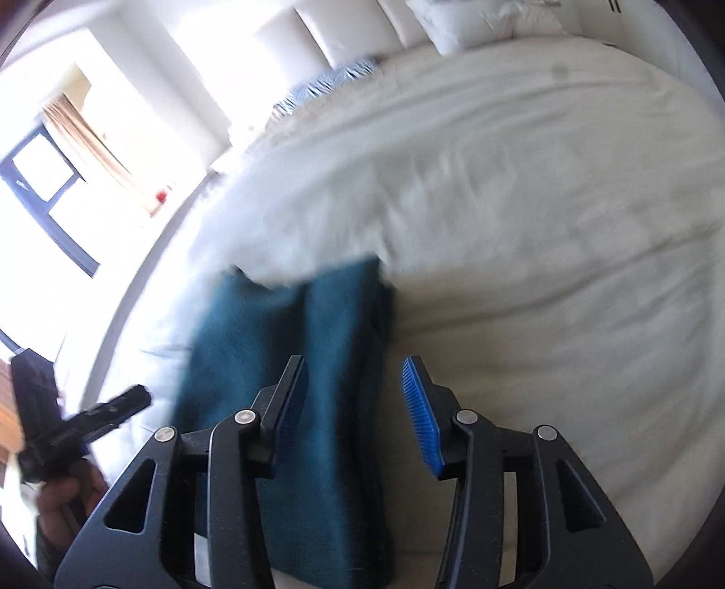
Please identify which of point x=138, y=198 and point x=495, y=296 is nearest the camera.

Point x=495, y=296

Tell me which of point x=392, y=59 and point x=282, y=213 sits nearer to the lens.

Point x=282, y=213

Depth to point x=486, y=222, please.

Around 238 mm

